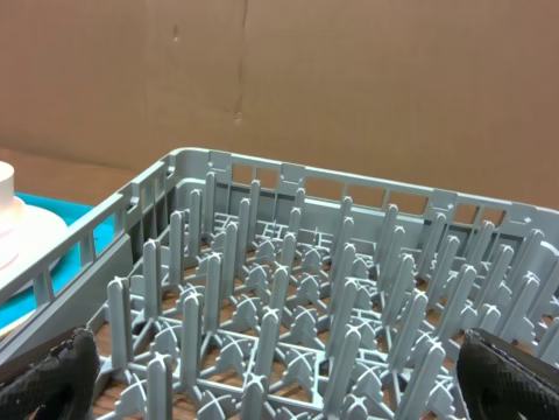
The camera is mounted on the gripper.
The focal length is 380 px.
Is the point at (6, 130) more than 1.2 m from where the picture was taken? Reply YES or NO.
NO.
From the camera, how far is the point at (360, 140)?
58.6 cm.
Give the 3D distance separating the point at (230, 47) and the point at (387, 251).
36.6 cm.
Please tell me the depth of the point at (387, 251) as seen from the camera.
44.5 cm.
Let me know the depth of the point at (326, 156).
60.4 cm.
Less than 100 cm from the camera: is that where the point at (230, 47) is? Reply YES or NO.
YES.
